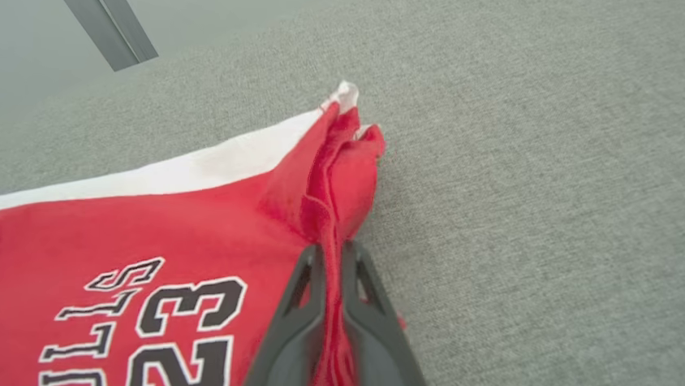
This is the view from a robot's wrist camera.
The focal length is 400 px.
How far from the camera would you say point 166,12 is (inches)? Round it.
22
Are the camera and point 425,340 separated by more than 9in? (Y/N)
N
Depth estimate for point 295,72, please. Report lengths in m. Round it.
0.24
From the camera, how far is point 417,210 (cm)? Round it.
16
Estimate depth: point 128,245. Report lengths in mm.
139
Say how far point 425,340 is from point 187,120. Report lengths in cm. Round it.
18
